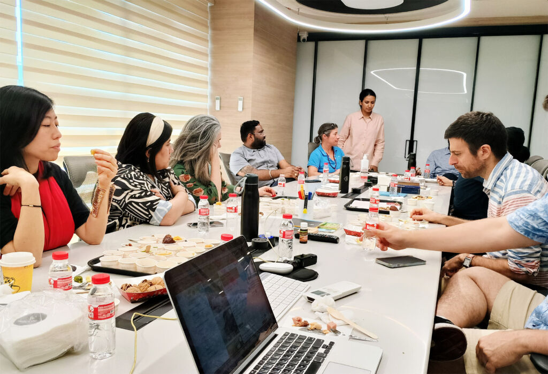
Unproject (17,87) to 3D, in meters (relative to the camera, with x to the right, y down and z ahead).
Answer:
(-0.98, -0.38, 1.54)

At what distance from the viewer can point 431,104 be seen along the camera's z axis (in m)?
6.23

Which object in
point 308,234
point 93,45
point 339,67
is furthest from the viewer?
point 339,67

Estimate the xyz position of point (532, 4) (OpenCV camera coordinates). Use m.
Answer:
(3.23, -2.28, 5.02)

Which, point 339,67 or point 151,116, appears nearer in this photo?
point 151,116

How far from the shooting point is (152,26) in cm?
432

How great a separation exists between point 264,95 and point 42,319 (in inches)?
198

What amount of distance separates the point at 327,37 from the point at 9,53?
4810 mm

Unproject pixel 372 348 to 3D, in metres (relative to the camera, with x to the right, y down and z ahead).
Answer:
(0.23, 0.38, 0.93)

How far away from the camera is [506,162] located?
7.06 feet

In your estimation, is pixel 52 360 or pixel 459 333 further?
pixel 459 333

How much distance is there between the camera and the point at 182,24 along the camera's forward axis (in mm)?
4758

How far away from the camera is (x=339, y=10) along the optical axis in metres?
4.15

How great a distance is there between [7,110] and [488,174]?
2.34 m

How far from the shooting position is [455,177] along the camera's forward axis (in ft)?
15.5

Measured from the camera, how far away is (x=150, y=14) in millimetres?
4266

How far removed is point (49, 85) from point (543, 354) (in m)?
3.65

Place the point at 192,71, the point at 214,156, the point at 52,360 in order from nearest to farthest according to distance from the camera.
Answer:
the point at 52,360 → the point at 214,156 → the point at 192,71

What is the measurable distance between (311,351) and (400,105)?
6.06m

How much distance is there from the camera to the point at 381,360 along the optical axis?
0.91 meters

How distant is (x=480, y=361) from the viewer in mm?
1319

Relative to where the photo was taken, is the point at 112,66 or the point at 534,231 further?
the point at 112,66

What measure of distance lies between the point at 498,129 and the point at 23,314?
2.29 metres
